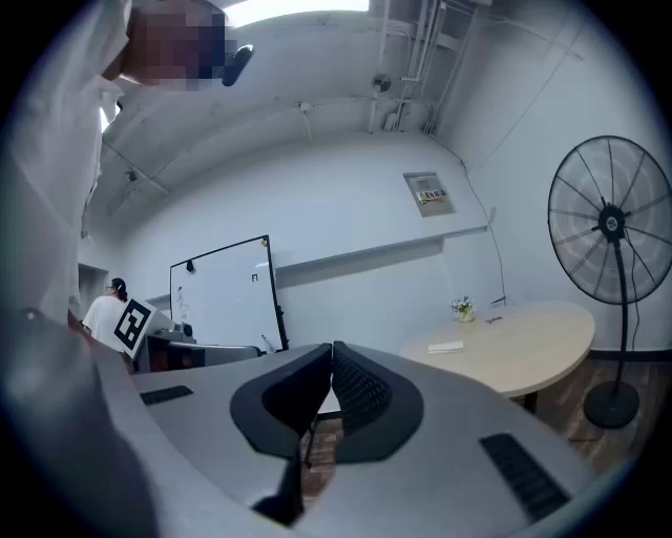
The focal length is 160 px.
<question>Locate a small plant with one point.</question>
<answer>463,308</answer>
